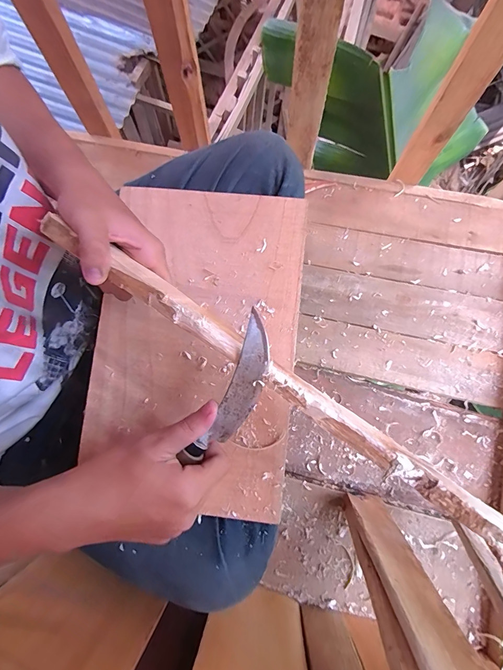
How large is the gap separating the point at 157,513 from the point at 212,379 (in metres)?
0.135

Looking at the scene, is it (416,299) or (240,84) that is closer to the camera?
(416,299)

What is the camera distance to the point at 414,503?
0.519m

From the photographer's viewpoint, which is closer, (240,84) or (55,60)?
(55,60)

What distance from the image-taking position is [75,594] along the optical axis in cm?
36.1

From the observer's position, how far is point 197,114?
23.01 inches

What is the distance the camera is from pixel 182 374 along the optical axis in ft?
1.127

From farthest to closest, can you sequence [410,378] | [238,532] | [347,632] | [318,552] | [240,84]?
[240,84] → [410,378] → [318,552] → [347,632] → [238,532]

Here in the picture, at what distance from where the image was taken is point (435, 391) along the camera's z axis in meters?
0.551

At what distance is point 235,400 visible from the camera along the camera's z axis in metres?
0.254

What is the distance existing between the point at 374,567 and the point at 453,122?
1.972ft

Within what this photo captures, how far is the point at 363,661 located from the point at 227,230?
512 mm

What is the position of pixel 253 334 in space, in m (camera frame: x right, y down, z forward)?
(0.002, -0.001, 0.239)

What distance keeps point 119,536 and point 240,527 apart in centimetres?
13.7

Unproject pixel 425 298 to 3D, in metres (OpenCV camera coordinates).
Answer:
(0.300, -0.063, 0.584)

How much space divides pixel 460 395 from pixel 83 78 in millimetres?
828

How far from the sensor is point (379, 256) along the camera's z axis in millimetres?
609

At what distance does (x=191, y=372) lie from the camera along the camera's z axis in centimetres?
34.3

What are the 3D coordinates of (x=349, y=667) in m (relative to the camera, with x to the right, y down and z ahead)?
(0.107, 0.364, 0.372)

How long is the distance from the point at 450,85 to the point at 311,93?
0.186m

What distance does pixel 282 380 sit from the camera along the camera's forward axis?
246 mm

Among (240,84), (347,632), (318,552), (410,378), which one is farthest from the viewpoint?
(240,84)

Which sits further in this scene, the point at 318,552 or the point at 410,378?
the point at 410,378
